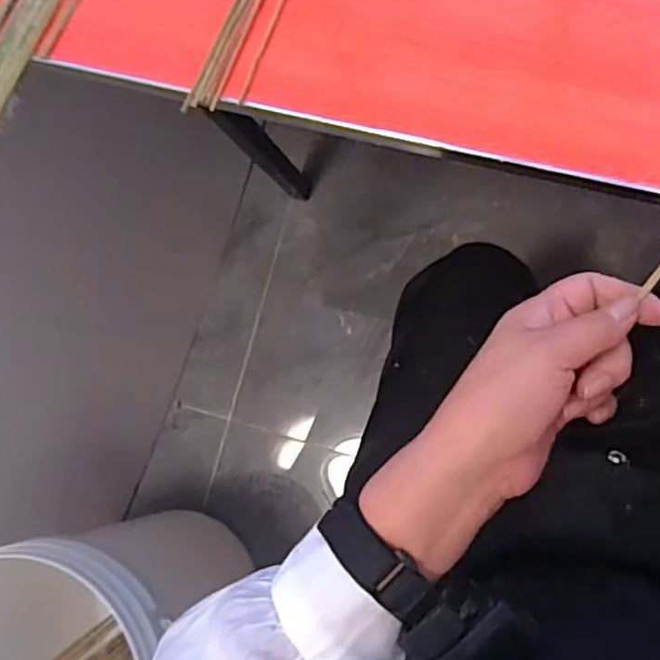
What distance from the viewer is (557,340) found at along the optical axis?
29.6 cm

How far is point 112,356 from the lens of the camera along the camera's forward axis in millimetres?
1006

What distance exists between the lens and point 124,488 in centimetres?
108.5

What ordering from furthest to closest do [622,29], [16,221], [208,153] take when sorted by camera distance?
[208,153] → [16,221] → [622,29]

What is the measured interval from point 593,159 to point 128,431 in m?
0.890

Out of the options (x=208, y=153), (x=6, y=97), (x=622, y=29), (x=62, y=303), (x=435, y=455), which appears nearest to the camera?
(x=435, y=455)

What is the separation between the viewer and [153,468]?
1.117m

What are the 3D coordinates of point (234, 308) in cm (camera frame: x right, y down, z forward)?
(-15.5, -3.7, 114.2)

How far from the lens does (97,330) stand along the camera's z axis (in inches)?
38.19

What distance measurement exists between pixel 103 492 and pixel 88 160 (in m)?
0.490

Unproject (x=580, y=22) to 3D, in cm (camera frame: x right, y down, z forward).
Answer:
(13.6, -16.6, 34.1)

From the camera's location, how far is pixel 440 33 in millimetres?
363

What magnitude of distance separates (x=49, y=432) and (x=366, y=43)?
73.2cm

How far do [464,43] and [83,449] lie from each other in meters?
0.827

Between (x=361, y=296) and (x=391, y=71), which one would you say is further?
(x=361, y=296)

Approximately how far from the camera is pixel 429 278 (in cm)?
61.8

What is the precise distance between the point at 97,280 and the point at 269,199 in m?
0.322

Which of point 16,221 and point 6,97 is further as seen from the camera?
point 16,221

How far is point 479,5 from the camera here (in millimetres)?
358

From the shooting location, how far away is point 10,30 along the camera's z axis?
42.2cm

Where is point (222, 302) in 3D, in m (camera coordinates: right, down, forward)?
(-0.176, -0.047, 1.144)

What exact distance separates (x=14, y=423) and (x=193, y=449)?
325mm

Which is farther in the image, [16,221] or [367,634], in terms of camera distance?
[16,221]
